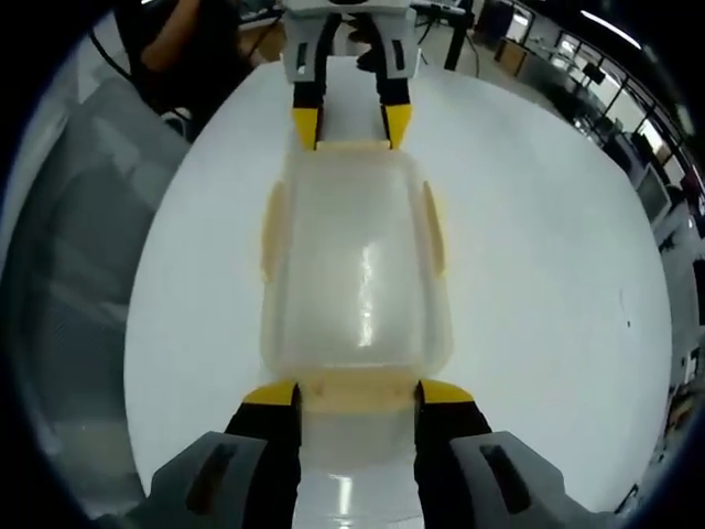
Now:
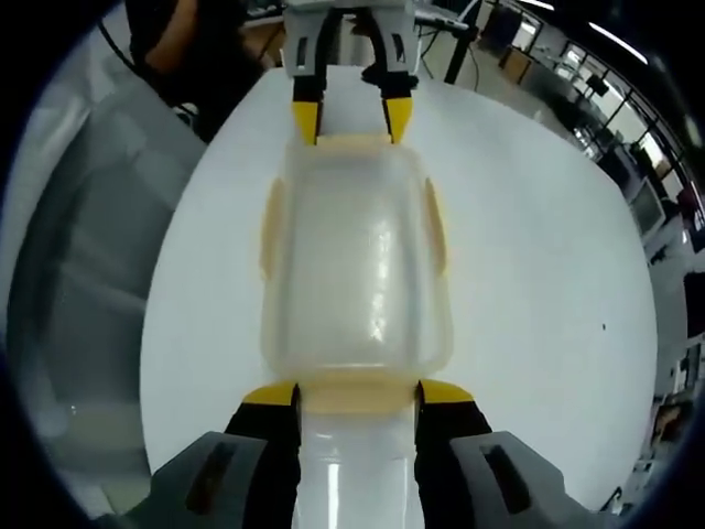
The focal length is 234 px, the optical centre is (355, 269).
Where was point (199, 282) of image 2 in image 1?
[181, 288]
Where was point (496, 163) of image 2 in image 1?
[503, 148]
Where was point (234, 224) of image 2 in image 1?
[217, 221]
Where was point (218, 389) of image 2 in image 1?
[203, 407]
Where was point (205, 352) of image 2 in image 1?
[188, 365]
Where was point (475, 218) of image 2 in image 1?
[487, 205]
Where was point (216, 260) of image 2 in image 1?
[198, 262]
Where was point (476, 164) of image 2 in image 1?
[483, 149]
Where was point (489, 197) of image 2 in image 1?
[500, 183]
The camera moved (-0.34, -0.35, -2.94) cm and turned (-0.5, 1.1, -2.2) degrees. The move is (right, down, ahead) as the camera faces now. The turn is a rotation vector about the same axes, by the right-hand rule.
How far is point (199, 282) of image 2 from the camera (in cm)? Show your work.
In image 1: (181, 288)
Lens distortion: too large to triangulate
Estimated depth ≈ 17.5 cm
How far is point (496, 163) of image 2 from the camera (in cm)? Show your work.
In image 1: (503, 148)
Lens distortion: too large to triangulate
Estimated depth ≈ 26.2 cm
